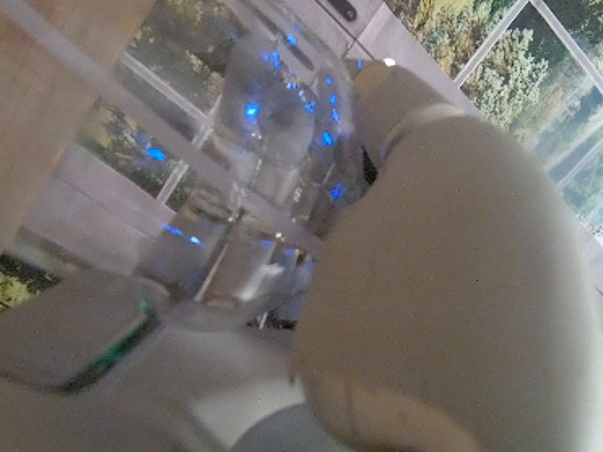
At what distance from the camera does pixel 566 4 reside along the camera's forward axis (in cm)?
38.4

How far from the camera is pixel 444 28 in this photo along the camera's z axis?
399 millimetres

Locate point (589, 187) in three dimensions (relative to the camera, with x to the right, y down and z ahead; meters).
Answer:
(0.390, -0.048, 0.450)

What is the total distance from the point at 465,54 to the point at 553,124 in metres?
0.143

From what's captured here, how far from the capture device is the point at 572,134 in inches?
16.85

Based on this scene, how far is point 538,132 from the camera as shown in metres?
0.430

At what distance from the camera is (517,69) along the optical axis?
0.409 metres

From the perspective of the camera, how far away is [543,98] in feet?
1.368

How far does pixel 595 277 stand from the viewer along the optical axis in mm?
493

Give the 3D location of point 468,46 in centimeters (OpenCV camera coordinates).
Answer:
(19.3, -18.9, 40.4)

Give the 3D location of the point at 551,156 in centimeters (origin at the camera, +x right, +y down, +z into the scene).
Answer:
(32.5, -8.3, 43.9)

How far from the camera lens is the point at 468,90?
16.51 inches

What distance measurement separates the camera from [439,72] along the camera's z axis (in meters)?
0.414

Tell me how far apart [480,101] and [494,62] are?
1.62 inches
